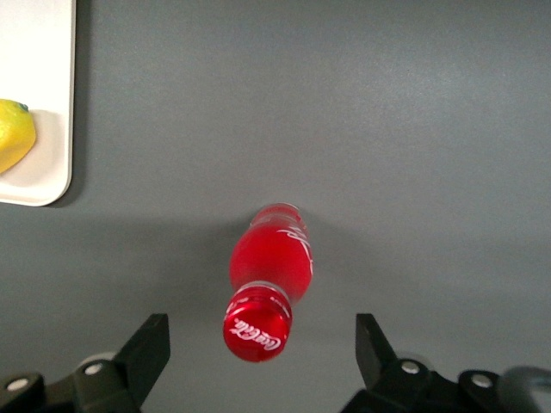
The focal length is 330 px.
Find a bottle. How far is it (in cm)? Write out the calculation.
Location: (270, 262)
Edge pixels: (230, 278), (308, 286)
Size in pixels = sqrt((308 - 230)^2 + (286 - 278)^2) = 78 px
True size ≈ 4.4 cm
Distance from the camera = focal length * true size / size in pixels = 330 * 4.4 / 78 = 18.6 cm
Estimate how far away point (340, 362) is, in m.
0.334
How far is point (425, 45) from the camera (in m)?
0.285
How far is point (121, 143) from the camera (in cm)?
30.5
